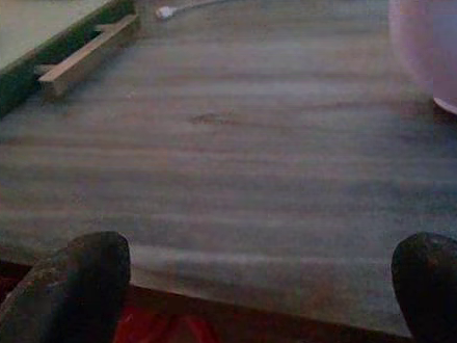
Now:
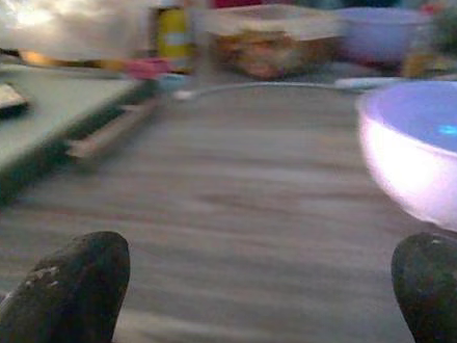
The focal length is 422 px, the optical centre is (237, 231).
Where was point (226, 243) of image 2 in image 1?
[224, 165]
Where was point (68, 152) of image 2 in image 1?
[38, 79]
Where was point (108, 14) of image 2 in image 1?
out of view
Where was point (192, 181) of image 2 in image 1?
[182, 101]
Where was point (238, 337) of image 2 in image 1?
[244, 265]
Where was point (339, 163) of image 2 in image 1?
[345, 72]
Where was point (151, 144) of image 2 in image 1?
[133, 66]
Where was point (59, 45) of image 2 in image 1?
out of view
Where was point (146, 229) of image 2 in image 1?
[133, 156]
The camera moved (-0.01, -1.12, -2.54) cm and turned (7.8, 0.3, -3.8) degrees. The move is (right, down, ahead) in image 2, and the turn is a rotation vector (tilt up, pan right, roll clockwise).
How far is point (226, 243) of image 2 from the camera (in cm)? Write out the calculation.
Same point in image 1: (224, 165)
Lens distortion: small
With the camera's turn undone = (224, 165) rotated by (-7.8, -0.3, 3.8) degrees = (224, 222)
Parallax in y = 222 - 243 = -21 px
Pixels from centre = 222 - 231 = -9 px
Depth = (focal length * move down - pixels from centre * move ahead) / parallax = (422 * (-1.12) - (-9) * (-2.54)) / (-21) = (-472.64 - 22.86) / (-21) = -495.5 / (-21) = 23.6 cm
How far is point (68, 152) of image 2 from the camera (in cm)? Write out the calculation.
Same point in image 1: (38, 79)
Lens distortion: small
With the camera's turn undone = (38, 79) rotated by (-7.8, -0.3, 3.8) degrees = (52, 129)
Parallax in y = 129 - 152 = -23 px
Pixels from centre = 129 - 231 = -102 px
Depth = (focal length * move down - pixels from centre * move ahead) / parallax = (422 * (-1.12) - (-102) * (-2.54)) / (-23) = (-472.64 - 259.08) / (-23) = -731.72 / (-23) = 31.8 cm
